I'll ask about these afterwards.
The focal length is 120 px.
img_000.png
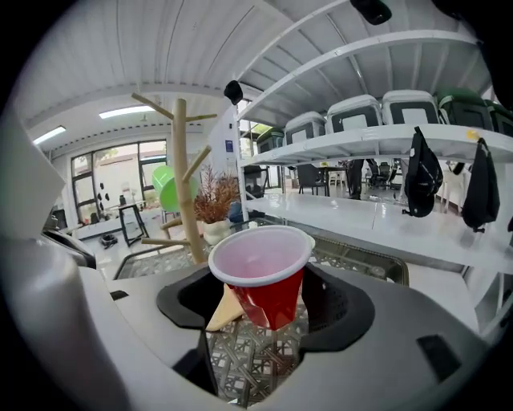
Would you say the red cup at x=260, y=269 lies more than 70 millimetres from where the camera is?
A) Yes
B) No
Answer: A
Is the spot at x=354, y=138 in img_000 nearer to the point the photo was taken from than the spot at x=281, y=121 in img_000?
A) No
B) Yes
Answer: B
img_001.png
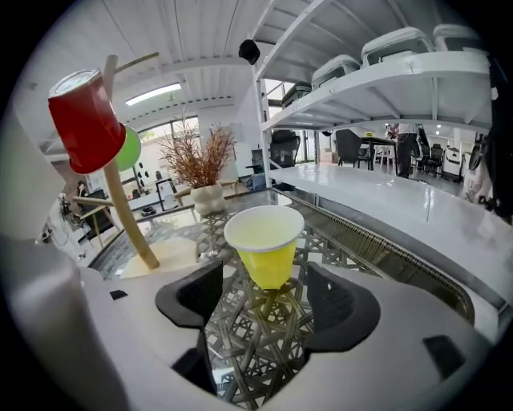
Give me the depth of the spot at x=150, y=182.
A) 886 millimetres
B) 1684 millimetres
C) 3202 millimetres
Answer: C
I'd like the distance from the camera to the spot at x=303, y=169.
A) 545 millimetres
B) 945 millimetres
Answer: B
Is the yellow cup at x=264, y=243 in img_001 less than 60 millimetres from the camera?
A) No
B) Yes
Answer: A
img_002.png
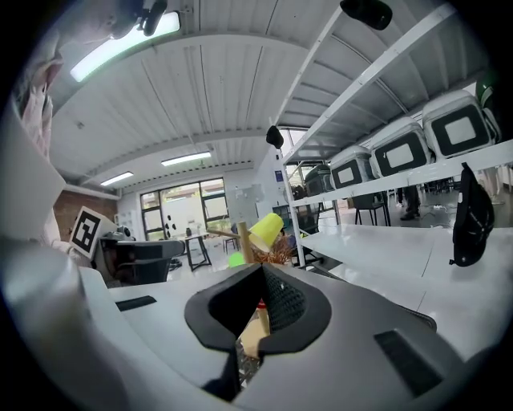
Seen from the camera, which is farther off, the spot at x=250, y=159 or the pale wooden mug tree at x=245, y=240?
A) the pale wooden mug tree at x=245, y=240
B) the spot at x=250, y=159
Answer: B
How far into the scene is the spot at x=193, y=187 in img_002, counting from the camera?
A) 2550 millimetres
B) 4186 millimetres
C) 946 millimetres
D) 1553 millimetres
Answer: B
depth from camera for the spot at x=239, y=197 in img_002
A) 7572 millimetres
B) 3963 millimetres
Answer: B
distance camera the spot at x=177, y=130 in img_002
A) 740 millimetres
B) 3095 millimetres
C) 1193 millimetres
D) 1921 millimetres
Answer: D
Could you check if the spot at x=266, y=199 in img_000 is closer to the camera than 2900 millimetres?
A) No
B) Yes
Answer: B
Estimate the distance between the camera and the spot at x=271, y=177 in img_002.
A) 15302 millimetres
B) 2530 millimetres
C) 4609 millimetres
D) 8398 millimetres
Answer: C
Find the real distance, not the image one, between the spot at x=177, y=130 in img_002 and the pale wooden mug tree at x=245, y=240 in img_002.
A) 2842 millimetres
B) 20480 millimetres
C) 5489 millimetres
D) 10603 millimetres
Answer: A
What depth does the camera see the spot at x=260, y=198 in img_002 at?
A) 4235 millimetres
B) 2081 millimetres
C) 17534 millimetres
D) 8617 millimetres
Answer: A
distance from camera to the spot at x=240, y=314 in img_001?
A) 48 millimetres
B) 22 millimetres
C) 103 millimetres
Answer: C
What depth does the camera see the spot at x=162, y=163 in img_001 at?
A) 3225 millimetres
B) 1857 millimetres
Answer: A
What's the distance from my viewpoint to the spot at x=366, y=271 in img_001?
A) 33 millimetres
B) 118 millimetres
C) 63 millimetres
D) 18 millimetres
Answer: B
